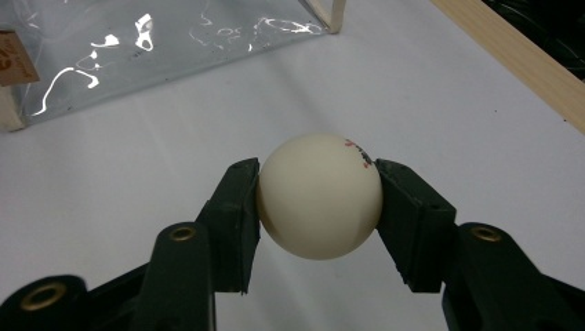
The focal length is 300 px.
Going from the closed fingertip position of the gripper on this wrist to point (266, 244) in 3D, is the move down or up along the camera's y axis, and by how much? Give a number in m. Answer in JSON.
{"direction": "down", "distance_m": 0.039}

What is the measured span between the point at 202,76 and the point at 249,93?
3.8 cm

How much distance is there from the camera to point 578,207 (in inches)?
8.05

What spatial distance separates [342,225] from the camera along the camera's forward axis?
76 millimetres

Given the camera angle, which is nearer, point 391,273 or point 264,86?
point 391,273

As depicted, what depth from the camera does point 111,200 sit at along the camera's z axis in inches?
6.74

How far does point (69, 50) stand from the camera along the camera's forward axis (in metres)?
0.219

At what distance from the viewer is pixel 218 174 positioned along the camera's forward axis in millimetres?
186

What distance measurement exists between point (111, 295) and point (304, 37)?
24.0 cm

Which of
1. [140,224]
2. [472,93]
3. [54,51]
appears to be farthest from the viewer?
[472,93]

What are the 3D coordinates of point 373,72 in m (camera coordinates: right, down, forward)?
(0.066, -0.075, 0.244)

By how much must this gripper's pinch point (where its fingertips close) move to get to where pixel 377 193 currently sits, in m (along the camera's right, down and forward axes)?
(0.015, 0.001, -0.030)

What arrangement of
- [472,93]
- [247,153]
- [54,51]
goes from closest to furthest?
[247,153] → [54,51] → [472,93]

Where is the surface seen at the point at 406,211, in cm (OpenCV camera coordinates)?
(2.8, 1.2, 7.4)

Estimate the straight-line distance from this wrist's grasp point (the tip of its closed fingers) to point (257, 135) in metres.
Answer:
0.100

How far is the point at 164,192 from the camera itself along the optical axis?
17.7cm

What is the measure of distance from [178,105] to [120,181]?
0.063 meters

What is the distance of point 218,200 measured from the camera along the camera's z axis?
73 mm

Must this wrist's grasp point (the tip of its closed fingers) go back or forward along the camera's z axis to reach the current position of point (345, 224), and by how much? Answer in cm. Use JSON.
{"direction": "back", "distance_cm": 3.6}

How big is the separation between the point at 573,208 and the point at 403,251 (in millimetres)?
207

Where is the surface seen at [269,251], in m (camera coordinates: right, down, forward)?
(-0.012, 0.049, 0.168)

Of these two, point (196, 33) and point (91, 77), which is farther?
point (196, 33)

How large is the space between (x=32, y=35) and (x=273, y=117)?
7.47 inches

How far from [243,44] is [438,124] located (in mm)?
164

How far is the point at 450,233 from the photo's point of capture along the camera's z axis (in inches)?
2.74

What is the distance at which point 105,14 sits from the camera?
240mm

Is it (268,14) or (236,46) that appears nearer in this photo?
(236,46)
